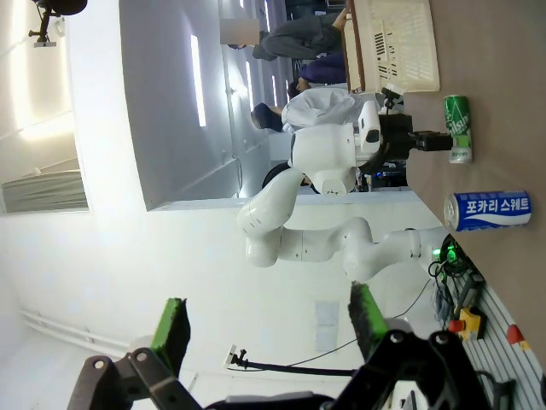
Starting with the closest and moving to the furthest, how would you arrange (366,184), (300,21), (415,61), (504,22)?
(504,22) → (415,61) → (300,21) → (366,184)

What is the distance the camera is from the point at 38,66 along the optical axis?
2.442 metres

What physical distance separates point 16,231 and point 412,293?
4.067 meters

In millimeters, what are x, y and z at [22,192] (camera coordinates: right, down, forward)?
(-2755, -200, 2566)

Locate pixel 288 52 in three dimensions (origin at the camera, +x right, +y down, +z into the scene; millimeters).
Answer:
(98, -998, 1761)

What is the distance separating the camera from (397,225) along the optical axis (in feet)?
6.357

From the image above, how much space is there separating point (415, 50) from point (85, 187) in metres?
2.565

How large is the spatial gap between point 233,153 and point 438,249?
3679mm

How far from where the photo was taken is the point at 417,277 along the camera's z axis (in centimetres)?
188.4

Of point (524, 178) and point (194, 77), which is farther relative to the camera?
point (194, 77)

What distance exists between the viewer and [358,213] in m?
1.959

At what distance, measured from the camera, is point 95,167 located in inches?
86.41

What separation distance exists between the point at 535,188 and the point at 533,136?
0.072 m

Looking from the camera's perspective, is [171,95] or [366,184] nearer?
[171,95]

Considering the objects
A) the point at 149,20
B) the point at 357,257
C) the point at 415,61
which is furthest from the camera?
the point at 149,20

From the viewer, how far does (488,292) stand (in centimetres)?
65.9

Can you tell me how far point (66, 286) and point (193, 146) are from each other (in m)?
2.105

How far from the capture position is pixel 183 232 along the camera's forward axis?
2238 mm

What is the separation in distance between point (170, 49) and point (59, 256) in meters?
2.381

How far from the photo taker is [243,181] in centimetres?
455.3

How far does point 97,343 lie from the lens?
300.2cm

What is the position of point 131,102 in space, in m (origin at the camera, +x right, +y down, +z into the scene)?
(-1.065, -0.817, 2.043)

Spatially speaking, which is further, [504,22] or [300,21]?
[300,21]
